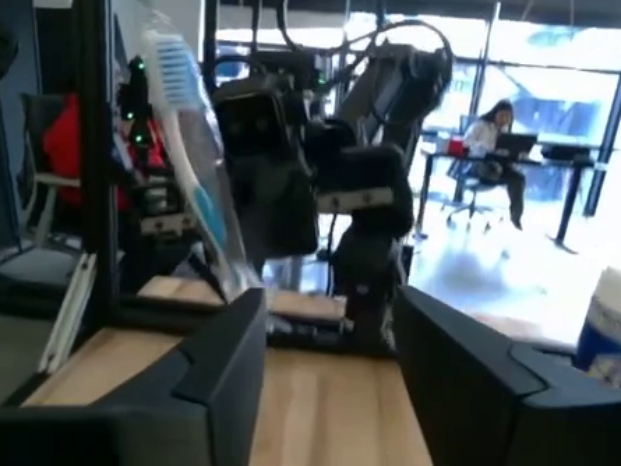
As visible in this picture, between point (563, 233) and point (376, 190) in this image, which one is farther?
point (563, 233)

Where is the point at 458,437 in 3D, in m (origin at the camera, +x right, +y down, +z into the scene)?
(0.025, 0.034, 0.076)

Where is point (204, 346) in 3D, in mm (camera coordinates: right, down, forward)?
(-17, 18, 72)

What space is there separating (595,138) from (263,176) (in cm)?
466.7

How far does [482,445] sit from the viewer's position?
0.070 m

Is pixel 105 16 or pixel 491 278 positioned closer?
pixel 105 16

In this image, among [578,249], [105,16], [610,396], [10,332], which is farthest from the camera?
[578,249]

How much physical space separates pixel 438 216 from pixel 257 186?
3874 millimetres

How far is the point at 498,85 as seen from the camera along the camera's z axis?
4.063 meters

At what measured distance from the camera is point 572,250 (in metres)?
3.797

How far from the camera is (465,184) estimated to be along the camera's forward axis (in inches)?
151.99

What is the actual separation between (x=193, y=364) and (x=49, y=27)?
386.6 centimetres

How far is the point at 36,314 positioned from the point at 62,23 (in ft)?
10.745

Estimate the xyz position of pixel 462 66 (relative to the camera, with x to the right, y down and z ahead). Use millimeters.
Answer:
(1347, -1480, 4063)

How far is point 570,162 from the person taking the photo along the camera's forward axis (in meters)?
3.801

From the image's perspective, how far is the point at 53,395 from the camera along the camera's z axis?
0.467 meters

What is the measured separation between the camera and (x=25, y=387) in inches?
18.64

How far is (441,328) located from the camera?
3.23 inches

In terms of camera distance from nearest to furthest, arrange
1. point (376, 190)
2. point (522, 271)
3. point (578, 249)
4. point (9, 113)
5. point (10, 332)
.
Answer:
point (376, 190), point (10, 332), point (9, 113), point (522, 271), point (578, 249)

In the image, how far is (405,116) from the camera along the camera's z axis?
542 millimetres

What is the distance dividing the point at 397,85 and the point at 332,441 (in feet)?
1.255

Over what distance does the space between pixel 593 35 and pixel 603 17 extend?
14.9 centimetres

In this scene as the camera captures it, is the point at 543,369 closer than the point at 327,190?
Yes
